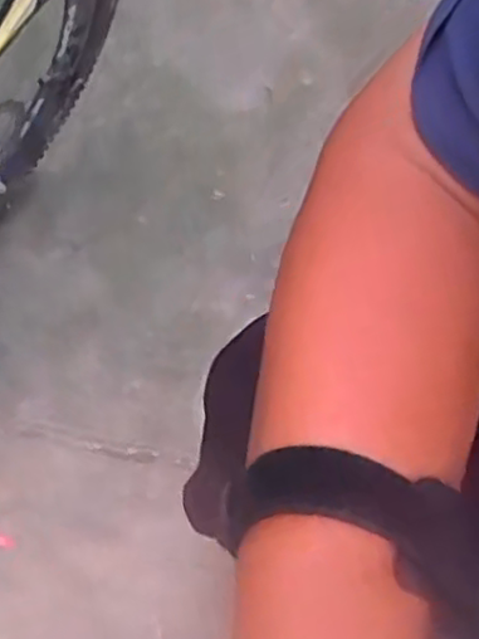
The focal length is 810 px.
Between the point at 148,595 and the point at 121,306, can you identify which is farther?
the point at 121,306

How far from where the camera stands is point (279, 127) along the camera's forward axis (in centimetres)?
110.3

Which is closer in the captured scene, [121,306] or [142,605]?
[142,605]

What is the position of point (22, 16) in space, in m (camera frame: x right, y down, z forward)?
(-0.203, -0.282, 0.733)

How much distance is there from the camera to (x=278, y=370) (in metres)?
0.297

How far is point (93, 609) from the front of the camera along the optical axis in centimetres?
75.7

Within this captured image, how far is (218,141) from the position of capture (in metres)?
1.105

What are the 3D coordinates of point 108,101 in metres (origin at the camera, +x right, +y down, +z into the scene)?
(-0.190, -0.317, 1.158)

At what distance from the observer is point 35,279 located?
0.963m

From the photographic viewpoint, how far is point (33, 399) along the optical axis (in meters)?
0.872

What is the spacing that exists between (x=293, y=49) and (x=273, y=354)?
980 millimetres

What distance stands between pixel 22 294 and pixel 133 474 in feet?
0.882

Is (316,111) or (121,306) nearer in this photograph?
(121,306)

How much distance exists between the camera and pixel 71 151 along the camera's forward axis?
109.8 cm

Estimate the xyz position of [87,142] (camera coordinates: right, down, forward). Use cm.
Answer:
(-21.2, -24.6, 110.9)

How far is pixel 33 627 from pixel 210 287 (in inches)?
16.57

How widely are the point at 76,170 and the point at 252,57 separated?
0.326 m

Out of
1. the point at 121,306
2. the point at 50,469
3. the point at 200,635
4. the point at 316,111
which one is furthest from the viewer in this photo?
the point at 316,111

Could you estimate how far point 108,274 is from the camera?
3.208 feet

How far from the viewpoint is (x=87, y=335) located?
3.052ft

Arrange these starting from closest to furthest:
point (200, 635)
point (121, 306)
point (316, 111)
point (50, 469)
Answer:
1. point (200, 635)
2. point (50, 469)
3. point (121, 306)
4. point (316, 111)

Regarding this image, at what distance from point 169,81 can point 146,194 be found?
22.1cm

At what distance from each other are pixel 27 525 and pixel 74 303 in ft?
0.894
